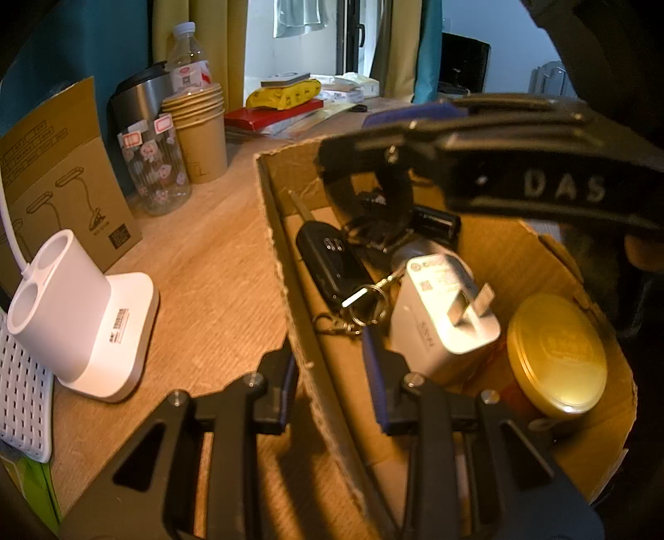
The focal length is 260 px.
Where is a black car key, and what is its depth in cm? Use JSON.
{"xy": [337, 272], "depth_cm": 14.0}
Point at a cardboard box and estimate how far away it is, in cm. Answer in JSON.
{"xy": [506, 254], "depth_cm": 12.4}
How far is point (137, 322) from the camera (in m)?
0.132
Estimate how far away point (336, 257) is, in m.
0.149
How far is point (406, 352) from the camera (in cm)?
11.4
